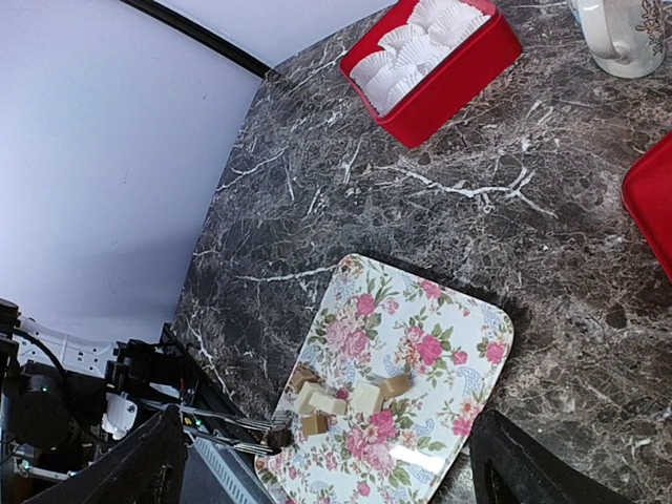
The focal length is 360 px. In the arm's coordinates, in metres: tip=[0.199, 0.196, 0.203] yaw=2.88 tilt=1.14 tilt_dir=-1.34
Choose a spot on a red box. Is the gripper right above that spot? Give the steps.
Red box: at (490, 49)
Where the gripper would land: (523, 412)
Gap right in the image ≈ 0.070 m (as if seen from straight overhead; perspective puts the point's pixel left of the landing spot)
Gap up in the image ≈ 0.318 m
Image right, in the arm's axes = (cos(yaw), sin(yaw)) = (cos(2.88), sin(2.88)) = (-0.966, 0.259)
Image up, in the arm's axes = (-sin(yaw), cos(yaw)) = (-0.259, -0.966)
Move = gap right × image right + gap up × image up = 0.070 × (-0.966, 0.259) + 0.318 × (-0.259, -0.966) = (-0.150, -0.289) m
Goal = tip + move = (0.199, 0.196) + (-0.150, -0.289) = (0.049, -0.093) m
Distance to move = √((-0.150)² + (-0.289)²) = 0.326 m
Lined up (within 0.02 m)? 0.326 ≥ 0.02, so no
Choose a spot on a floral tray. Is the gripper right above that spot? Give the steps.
Floral tray: at (385, 322)
Where the gripper would land: (523, 412)
Gap right in the image ≈ -0.121 m
Gap up in the image ≈ 0.099 m
Image right, in the arm's axes = (cos(yaw), sin(yaw)) = (cos(2.88), sin(2.88)) = (-0.966, 0.259)
Image up, in the arm's axes = (-sin(yaw), cos(yaw)) = (-0.259, -0.966)
Move = gap right × image right + gap up × image up = -0.121 × (-0.966, 0.259) + 0.099 × (-0.259, -0.966) = (0.091, -0.127) m
Goal = tip + move = (0.199, 0.196) + (0.091, -0.127) = (0.290, 0.069) m
Distance to move = √(0.091² + (-0.127)²) = 0.156 m
Lined up (within 0.02 m)? 0.156 ≥ 0.02, so no
